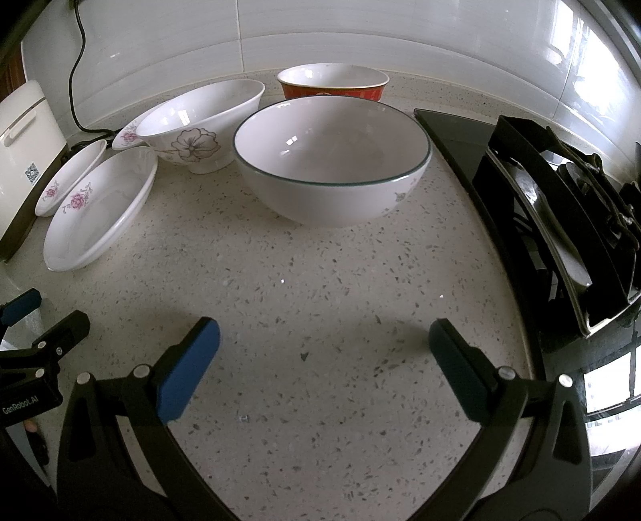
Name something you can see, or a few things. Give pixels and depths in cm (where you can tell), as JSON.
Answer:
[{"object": "flowered bowl", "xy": [200, 124], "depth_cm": 12.4}, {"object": "green-rimmed bowl", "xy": [333, 164], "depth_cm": 16.9}, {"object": "black gas stove", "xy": [561, 209]}]

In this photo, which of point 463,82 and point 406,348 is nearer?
point 406,348

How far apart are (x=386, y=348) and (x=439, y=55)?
1.272ft

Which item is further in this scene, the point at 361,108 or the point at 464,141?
the point at 464,141

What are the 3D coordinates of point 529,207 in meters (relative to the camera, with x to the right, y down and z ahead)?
(0.168, -0.037, 0.148)

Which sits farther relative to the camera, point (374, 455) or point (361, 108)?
point (361, 108)

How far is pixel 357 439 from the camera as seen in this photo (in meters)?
0.086

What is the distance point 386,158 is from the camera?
15.4 cm

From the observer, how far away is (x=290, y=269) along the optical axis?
0.136 meters

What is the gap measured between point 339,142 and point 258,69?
22.5 cm

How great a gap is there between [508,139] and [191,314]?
281 millimetres

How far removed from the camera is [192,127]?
123 mm

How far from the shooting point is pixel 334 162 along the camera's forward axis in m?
0.169

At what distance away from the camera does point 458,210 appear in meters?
0.167

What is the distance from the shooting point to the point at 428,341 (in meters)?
0.113

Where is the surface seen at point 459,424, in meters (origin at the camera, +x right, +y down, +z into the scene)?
(0.067, 0.084, 0.086)

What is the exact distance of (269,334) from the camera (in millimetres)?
115

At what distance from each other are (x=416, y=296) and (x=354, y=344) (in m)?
0.043
